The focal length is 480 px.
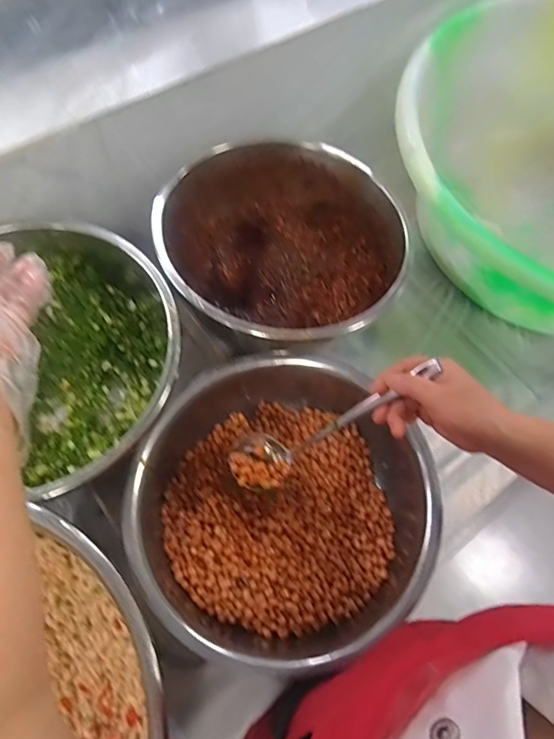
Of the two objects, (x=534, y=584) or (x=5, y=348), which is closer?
(x=5, y=348)

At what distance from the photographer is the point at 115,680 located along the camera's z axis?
442mm

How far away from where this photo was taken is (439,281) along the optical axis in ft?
2.665

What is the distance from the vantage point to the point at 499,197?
2.986ft

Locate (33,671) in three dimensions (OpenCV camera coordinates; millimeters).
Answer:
(-130, 162, 256)

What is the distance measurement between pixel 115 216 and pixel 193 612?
543 mm

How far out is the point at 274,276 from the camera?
30.04 inches

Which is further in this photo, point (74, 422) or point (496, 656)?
point (74, 422)

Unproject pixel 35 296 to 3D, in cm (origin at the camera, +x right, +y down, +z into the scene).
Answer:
(-19.6, -6.0, 38.8)

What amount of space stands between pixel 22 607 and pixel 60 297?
48.2cm

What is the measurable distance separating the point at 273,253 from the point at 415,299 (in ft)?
0.807

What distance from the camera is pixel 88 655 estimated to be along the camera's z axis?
457mm

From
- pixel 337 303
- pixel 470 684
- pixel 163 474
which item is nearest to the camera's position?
pixel 470 684

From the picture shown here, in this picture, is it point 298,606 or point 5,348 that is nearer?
point 5,348

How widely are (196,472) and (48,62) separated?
0.549 meters

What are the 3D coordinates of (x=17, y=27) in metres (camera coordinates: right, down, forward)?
(-0.321, -0.424, 0.592)

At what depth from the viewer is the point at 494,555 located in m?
1.380

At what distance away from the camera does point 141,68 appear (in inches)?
24.57

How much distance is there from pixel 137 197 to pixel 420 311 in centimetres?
47.6

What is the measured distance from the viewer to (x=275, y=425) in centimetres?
67.2

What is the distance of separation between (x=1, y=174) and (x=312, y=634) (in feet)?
2.120

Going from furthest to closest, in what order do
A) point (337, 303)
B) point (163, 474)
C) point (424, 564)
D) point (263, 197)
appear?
point (263, 197) → point (337, 303) → point (163, 474) → point (424, 564)

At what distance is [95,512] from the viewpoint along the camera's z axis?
630mm
